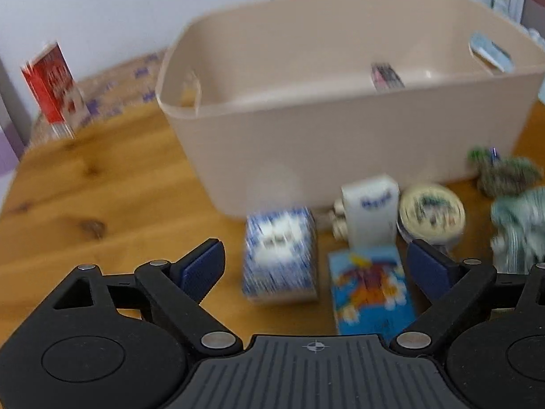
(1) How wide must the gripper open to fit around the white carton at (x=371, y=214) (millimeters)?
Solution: About 33 millimeters
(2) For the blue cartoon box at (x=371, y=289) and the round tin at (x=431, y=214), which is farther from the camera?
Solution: The round tin
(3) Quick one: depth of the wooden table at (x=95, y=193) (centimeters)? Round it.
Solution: About 30 centimeters
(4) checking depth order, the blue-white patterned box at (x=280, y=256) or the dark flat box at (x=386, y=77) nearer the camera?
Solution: The blue-white patterned box
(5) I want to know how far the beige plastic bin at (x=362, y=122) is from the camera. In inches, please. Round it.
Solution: About 7 inches
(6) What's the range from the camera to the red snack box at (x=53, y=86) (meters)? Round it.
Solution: About 0.33 meters
